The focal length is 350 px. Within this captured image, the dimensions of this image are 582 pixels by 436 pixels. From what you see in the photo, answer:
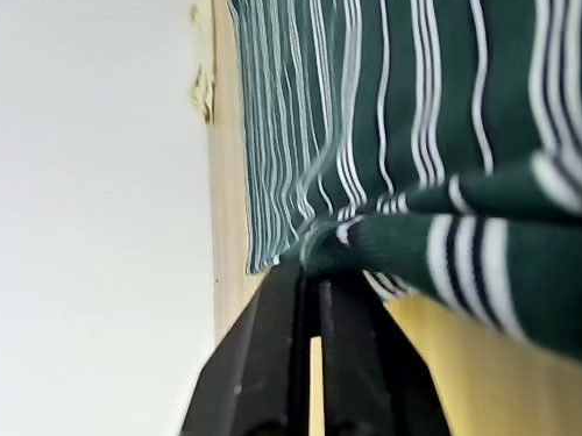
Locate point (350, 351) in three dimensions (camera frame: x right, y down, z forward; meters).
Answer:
(0.011, 0.024, 0.061)

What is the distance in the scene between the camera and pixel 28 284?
1.914 ft

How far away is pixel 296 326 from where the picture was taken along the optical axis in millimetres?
68

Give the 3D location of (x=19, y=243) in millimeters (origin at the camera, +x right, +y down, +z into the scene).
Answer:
(-435, 41, 585)

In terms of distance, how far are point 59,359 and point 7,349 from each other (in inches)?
2.94

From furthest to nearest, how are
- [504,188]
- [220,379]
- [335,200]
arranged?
[335,200], [504,188], [220,379]

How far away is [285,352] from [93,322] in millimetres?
658

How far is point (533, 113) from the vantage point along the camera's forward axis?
0.253ft

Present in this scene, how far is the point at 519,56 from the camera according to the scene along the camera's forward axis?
0.08 m

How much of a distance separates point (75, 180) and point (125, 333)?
27.6 centimetres

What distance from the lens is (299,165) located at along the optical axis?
0.816ft

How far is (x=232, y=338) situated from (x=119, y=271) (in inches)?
25.17

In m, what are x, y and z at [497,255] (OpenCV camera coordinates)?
(0.045, 0.008, 0.075)

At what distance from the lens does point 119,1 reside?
2.205ft

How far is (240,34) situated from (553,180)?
381 mm

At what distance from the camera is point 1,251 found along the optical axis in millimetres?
576

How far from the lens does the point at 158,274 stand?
2.150 feet

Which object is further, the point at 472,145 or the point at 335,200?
the point at 335,200

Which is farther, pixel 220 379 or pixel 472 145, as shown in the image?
pixel 472 145

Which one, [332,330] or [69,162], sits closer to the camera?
[332,330]

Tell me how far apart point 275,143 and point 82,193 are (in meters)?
0.48

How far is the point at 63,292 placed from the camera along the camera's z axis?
59.9cm

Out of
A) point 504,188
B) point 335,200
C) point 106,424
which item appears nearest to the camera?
point 504,188
